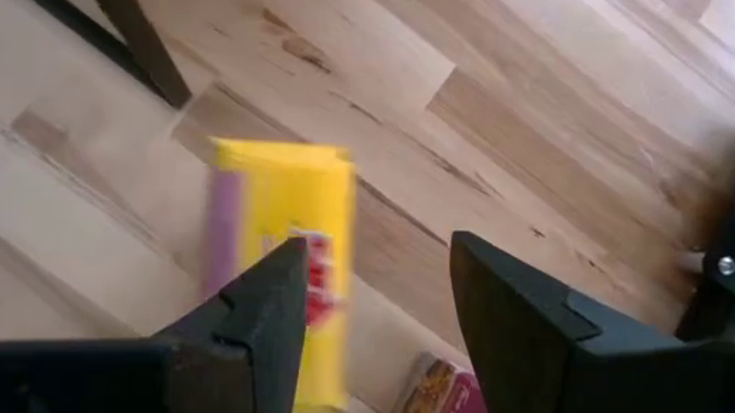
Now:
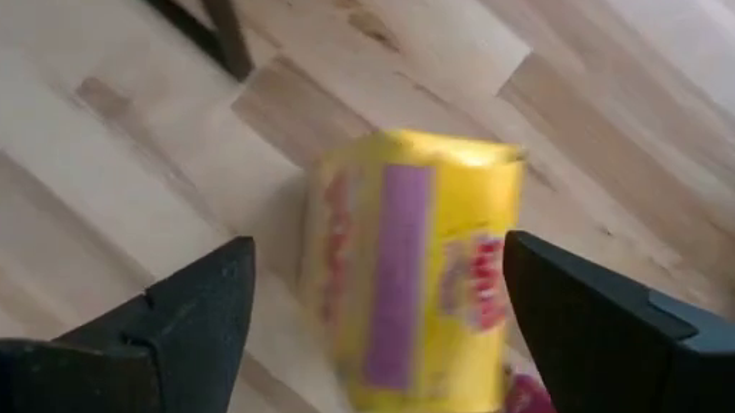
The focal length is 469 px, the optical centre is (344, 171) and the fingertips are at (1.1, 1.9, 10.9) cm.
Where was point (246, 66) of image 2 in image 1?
[183, 94]
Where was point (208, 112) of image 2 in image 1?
[147, 140]
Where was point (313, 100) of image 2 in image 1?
[252, 123]
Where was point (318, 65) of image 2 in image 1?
[254, 89]
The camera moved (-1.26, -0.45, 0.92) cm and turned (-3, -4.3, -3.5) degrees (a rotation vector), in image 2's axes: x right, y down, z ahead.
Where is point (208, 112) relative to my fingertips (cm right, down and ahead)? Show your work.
In image 1: (147, 140)
Lens distortion: small
With the camera's turn undone = (147, 140) rotated by (3, 4.3, 3.5) degrees = (189, 106)
Parallax in x = 189 - 208 = -19 px
Pixels from centre = 189 - 344 = -155 px
Depth = (focal length · move right - pixels from centre · move ahead) / parallax = (469 · (-1.26) - (-155) · 0.92) / (-19) = (-590.94 - (-142.6)) / (-19) = -448.34 / (-19) = 23.6 cm
Right of the camera = (x - centre x) · depth / focal length = (208 - 344) · 23.6 / 469 = -6.8 cm
Down from the camera = (y - centre y) · depth / focal length = (112 - 171) · 23.6 / 469 = -3.0 cm
From the fingertips = (right, down, depth) - fingertips = (-6.8, -3.0, 23.6) - (1.1, 1.9, 10.9) = (-7.9, -4.9, 12.7) cm
Is that point where the fingertips would close? no
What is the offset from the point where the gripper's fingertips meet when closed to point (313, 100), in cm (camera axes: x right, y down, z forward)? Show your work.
In image 1: (252, 123)
Lens distortion: small
With the camera's turn undone = (252, 123) rotated by (3, 4.3, 3.5) degrees = (291, 94)
Parallax in x = 291 - 313 = -22 px
Pixels from centre = 291 - 344 = -53 px
Depth = (focal length · move right - pixels from centre · move ahead) / parallax = (469 · (-1.26) - (-53) · 0.92) / (-22) = (-590.94 - (-48.76)) / (-22) = -542.18 / (-22) = 24.6 cm
Right of the camera = (x - centre x) · depth / focal length = (313 - 344) · 24.6 / 469 = -1.6 cm
Down from the camera = (y - centre y) · depth / focal length = (100 - 171) · 24.6 / 469 = -3.7 cm
From the fingertips = (right, down, depth) - fingertips = (-1.6, -3.7, 24.6) - (1.1, 1.9, 10.9) = (-2.7, -5.6, 13.7) cm
Is that point where the fingertips would close? no
